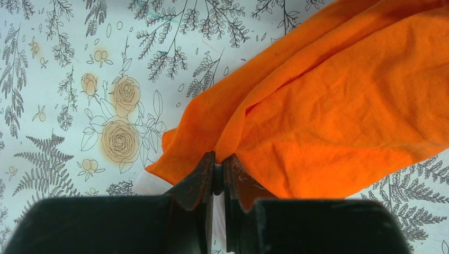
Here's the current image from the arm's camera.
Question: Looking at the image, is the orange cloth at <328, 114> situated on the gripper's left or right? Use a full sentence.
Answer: The side of the gripper that the orange cloth at <328, 114> is on is the right.

